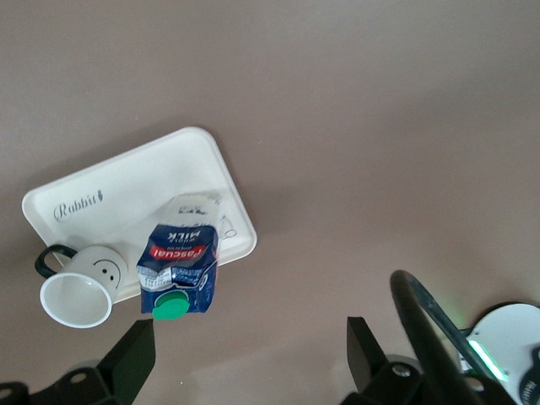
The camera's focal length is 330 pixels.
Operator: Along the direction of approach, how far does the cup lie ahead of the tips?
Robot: 320mm
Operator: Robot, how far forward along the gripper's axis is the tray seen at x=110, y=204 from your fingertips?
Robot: 331mm
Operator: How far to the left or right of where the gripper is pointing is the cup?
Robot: left: 281mm
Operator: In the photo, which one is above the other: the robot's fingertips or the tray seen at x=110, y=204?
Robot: the tray seen at x=110, y=204
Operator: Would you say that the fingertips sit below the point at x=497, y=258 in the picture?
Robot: yes
